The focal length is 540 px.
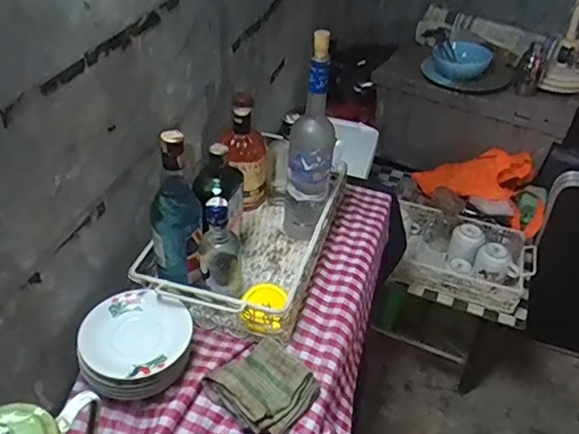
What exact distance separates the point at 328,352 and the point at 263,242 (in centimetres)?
26.2

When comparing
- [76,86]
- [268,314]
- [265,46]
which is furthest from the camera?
[265,46]

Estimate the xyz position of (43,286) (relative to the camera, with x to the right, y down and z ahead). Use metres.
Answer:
(-0.307, 0.087, 0.678)

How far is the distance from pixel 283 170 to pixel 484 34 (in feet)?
3.17

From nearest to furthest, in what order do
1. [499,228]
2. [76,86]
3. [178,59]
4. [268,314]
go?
1. [76,86]
2. [268,314]
3. [178,59]
4. [499,228]

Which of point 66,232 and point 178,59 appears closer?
point 66,232

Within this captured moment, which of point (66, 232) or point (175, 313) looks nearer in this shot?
point (66, 232)

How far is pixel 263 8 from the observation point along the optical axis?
1.22m

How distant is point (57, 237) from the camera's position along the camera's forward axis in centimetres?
67.4

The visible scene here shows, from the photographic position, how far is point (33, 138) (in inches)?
23.68

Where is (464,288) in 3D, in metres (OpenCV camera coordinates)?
(0.440, 0.179, 1.371)

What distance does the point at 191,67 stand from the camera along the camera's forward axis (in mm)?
939

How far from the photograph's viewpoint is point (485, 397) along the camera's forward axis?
64.72 inches

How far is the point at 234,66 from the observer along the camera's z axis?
113.0cm

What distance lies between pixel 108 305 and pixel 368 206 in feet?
1.74

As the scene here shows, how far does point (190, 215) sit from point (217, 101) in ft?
1.22

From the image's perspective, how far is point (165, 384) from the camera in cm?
74.1

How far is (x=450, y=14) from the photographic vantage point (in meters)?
1.67

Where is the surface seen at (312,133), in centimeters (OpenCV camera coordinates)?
(3.6, -13.2, 86.6)

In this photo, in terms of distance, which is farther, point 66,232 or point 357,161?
point 357,161

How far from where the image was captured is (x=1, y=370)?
2.087 feet

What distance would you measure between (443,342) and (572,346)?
51.5cm

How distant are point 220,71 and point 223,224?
42.5cm
